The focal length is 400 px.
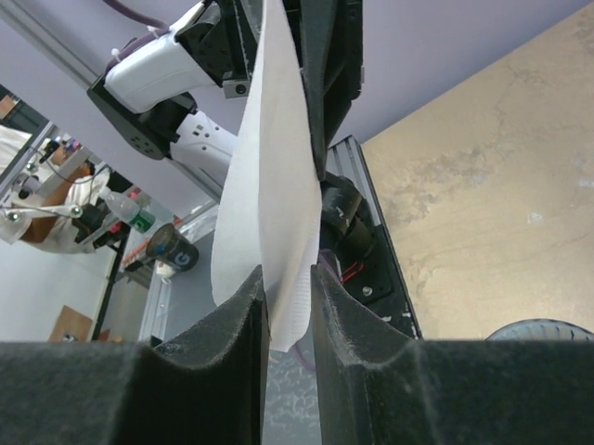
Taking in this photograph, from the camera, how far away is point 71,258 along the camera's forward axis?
289.5 centimetres

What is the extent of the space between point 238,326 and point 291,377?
522mm

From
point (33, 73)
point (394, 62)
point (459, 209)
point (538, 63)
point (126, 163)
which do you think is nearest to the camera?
point (459, 209)

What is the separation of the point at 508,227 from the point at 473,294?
100 mm

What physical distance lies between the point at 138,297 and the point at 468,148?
2515mm

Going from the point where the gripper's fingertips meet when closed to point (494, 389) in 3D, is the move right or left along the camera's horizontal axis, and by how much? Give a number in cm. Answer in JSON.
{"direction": "right", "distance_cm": 1.8}

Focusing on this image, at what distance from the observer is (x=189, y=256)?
89.4 cm

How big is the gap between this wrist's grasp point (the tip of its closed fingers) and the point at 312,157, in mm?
47

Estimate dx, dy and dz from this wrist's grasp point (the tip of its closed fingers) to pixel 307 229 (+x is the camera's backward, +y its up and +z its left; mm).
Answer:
(-19, 15, -7)

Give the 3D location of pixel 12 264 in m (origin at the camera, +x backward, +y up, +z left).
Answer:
(-2.524, -0.270, 1.813)

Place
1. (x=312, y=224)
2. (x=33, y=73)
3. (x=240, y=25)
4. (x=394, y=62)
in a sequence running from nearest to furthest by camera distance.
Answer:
(x=312, y=224) < (x=240, y=25) < (x=394, y=62) < (x=33, y=73)

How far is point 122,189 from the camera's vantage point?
4.186 feet

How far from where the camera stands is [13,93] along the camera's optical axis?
86.4 cm

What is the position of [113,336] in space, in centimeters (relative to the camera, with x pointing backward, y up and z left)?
(-259.7, -74.9, 119.8)

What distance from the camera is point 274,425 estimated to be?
54.0 cm

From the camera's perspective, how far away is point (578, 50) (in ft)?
1.993

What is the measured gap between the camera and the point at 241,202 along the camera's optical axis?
0.144 metres

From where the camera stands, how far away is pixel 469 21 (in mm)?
681

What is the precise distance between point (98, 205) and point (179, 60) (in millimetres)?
1337

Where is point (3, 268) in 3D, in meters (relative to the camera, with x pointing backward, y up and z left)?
(-2.460, -0.286, 1.826)

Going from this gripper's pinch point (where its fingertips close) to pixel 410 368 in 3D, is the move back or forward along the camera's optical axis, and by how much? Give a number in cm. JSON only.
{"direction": "back", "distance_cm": 11.1}

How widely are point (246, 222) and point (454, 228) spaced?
47.8cm

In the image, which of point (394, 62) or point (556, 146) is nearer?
point (556, 146)

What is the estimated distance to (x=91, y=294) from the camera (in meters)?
2.888

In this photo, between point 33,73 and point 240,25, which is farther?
point 33,73

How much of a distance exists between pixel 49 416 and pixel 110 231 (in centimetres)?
171.3

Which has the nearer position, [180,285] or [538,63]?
[538,63]
